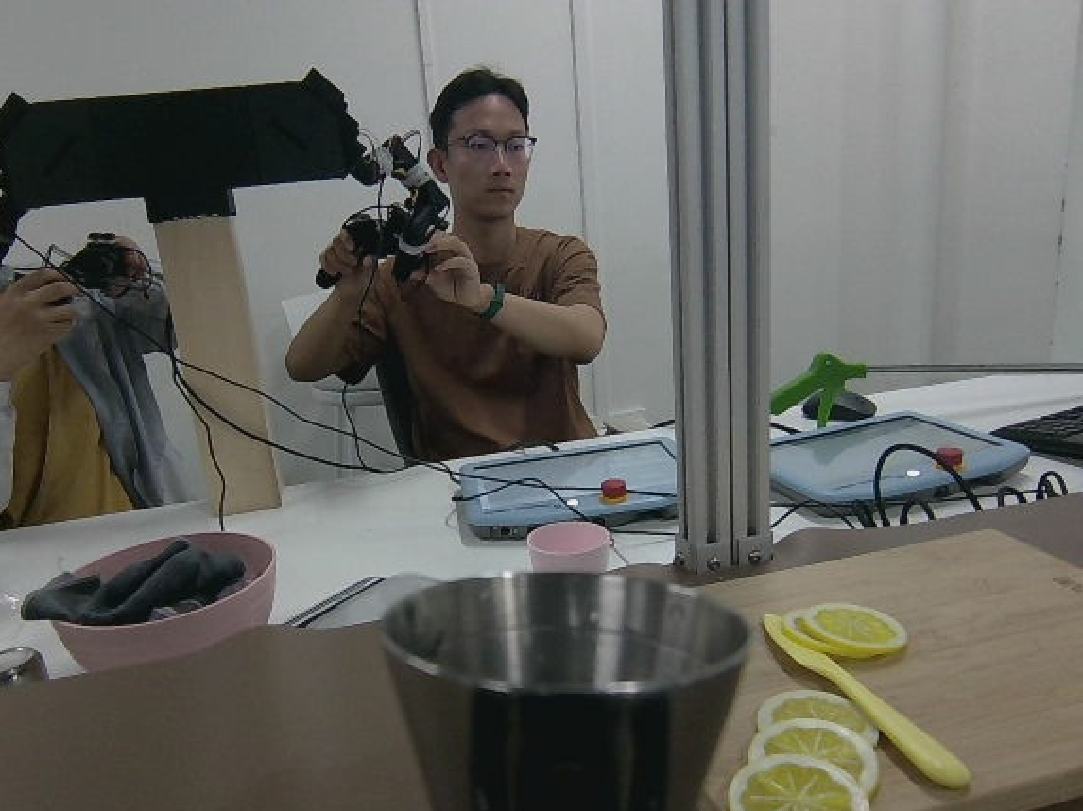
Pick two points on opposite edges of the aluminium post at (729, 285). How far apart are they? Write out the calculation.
Physical size ~ 6.5 cm
Edges: (672, 287), (768, 285)
Size in pixels = sqrt((768 - 672)**2 + (287 - 285)**2) = 96 px
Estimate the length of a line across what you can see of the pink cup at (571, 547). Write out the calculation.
Physical size ~ 7.9 cm
Edges: (528, 547), (611, 547)
Size in pixels = 611 - 528 = 83 px
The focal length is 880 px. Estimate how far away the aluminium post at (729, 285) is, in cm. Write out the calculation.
Depth = focal length * physical size / size in pixels = 880 * 6.5 / 96 = 59.6 cm
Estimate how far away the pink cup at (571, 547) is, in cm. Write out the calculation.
Depth = focal length * physical size / size in pixels = 880 * 7.9 / 83 = 83.8 cm
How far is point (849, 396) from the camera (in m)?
1.35
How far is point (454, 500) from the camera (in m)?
1.10
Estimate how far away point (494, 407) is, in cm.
168.9
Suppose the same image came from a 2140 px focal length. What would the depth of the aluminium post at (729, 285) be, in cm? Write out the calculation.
Depth = focal length * physical size / size in pixels = 2140 * 6.5 / 96 = 144.9 cm
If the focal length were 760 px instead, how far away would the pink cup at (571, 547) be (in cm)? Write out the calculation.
Depth = focal length * physical size / size in pixels = 760 * 7.9 / 83 = 72.3 cm
